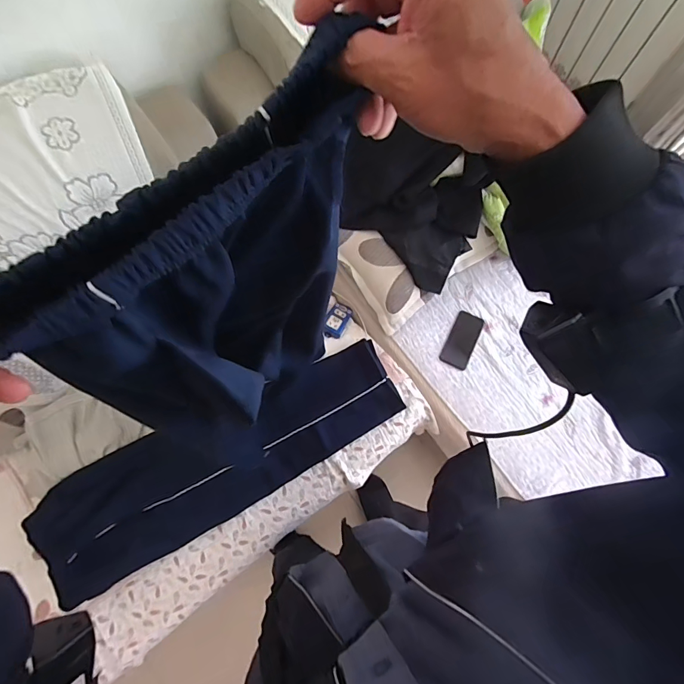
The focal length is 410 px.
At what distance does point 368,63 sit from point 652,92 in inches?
68.33

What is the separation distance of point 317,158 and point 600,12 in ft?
5.477

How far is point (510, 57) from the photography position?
0.613 ft

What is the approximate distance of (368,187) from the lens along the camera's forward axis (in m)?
0.989

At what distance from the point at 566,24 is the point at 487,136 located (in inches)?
67.09

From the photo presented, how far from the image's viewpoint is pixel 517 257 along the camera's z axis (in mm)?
263

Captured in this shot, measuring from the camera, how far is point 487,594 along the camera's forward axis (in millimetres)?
245

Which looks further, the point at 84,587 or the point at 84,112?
the point at 84,587

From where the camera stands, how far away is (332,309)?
3.613 feet

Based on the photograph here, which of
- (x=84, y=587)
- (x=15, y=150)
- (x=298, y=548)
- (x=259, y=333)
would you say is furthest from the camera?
(x=298, y=548)

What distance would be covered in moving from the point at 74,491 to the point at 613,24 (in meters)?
2.082

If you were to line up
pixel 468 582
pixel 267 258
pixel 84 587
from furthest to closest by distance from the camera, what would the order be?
1. pixel 84 587
2. pixel 267 258
3. pixel 468 582

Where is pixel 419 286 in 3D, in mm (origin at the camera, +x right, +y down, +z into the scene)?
(199, -143, 1038)

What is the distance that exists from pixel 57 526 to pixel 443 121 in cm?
114.5

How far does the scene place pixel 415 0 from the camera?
0.188 meters

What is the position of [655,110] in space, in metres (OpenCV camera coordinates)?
(1.099, -0.812, 1.423)

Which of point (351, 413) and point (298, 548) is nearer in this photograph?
point (351, 413)

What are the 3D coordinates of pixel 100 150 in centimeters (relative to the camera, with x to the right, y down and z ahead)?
(-44.5, -35.4, 74.9)

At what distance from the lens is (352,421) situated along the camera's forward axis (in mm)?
1018

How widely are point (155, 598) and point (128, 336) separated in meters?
0.938

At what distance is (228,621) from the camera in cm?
142.7

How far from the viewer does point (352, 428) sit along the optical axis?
1.015m
